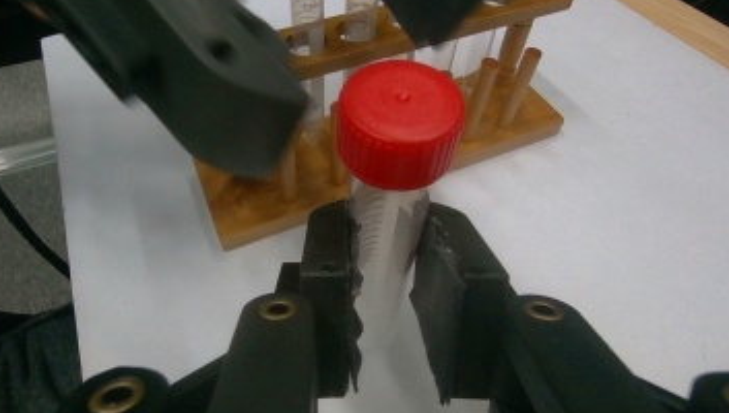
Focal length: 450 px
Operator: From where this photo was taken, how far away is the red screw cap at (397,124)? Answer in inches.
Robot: Its depth is about 2.2 inches.
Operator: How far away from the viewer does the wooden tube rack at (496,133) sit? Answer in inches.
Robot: Maybe 11.8 inches.
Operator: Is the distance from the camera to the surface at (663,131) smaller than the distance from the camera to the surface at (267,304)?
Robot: Nope.
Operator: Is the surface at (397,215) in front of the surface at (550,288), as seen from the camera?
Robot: Yep.
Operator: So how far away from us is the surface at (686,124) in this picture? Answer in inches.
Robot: I'd say 13.2 inches.
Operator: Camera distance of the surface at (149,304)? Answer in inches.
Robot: It's 9.0 inches away.
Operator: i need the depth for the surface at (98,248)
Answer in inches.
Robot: The depth is 9.7 inches.
